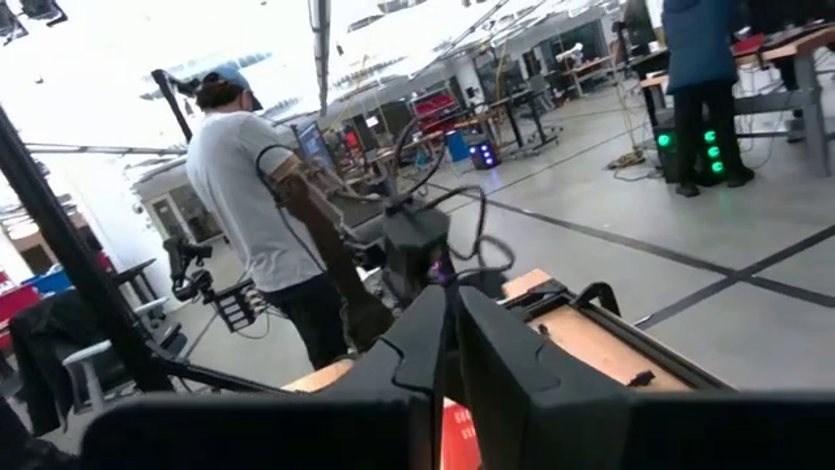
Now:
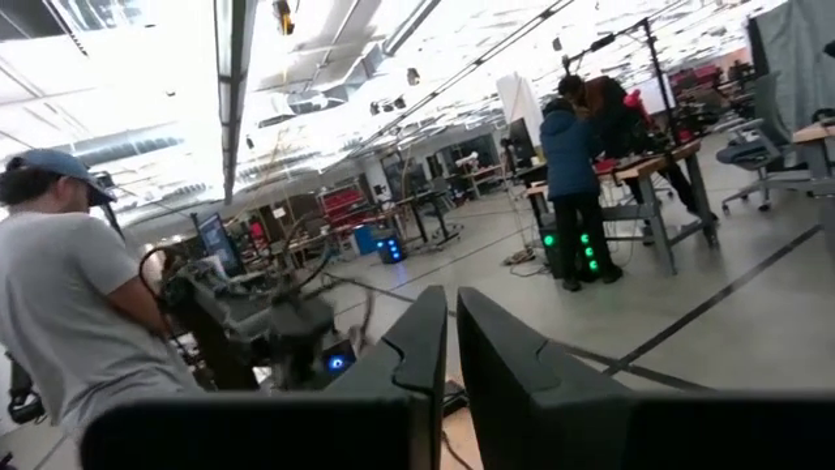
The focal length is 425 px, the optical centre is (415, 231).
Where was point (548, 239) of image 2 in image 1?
[663, 139]
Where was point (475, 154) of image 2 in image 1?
[579, 46]
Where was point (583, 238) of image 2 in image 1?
[708, 136]
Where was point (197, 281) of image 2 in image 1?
[309, 180]
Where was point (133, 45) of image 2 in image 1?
out of view
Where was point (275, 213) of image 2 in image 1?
[368, 122]
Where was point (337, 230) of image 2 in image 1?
[428, 137]
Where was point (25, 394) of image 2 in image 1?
[182, 279]
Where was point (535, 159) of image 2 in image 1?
[654, 45]
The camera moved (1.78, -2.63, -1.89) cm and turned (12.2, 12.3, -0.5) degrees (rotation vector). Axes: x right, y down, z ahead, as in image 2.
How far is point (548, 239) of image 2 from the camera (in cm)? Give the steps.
In image 1: (663, 139)
Lens distortion: small
Corrected for the turn = (663, 139) rotated by (-12.2, -12.3, 0.5) degrees = (549, 237)
Shift in y = 237 - 239 = -2 px, too small to triangulate
Depth by eye: about 377.2 cm
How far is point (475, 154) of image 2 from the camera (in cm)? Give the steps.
In image 1: (579, 46)
Lens distortion: small
Corrected for the turn = (579, 46) rotated by (-12.2, -12.3, 0.5) degrees = (475, 154)
Shift in x = 475 - 475 = 0 px, too small to triangulate
Depth by eye: about 575.5 cm
